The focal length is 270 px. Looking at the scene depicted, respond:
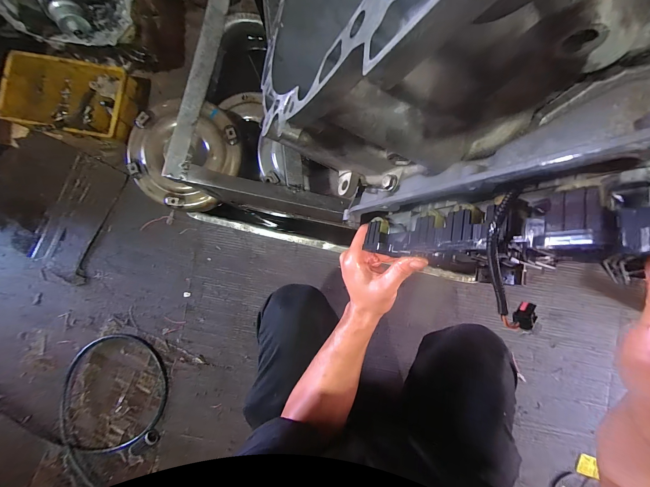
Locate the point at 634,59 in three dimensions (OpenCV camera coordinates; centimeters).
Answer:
(16.7, -9.9, 14.8)

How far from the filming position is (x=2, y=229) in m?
1.046

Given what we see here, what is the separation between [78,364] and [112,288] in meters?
0.302

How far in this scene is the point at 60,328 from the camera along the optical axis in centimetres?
98.4

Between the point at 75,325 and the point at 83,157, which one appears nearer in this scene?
the point at 83,157

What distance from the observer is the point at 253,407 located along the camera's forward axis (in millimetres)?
468

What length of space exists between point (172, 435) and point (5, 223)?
1051 mm

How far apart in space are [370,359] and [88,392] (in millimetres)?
984

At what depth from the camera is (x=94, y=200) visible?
2.947 ft

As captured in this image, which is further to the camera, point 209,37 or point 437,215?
point 209,37

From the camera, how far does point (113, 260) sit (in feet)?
2.955

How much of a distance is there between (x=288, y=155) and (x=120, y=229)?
2.524ft

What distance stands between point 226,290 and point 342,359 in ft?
1.853

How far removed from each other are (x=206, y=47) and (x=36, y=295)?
123.7 cm

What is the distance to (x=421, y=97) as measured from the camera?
6.67 inches

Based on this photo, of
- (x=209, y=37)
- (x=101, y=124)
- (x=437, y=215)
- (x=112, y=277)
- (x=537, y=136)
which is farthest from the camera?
(x=112, y=277)

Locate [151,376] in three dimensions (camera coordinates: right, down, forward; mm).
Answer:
(-562, 432, 887)

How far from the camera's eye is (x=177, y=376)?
0.858 metres

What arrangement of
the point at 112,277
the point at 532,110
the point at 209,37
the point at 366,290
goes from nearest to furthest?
the point at 532,110 → the point at 366,290 → the point at 209,37 → the point at 112,277

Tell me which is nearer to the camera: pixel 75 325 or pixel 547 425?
pixel 547 425

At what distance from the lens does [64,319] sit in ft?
3.161

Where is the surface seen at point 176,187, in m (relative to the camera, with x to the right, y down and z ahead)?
(-0.326, -0.122, 0.602)

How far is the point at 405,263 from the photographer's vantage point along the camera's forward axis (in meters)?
0.288
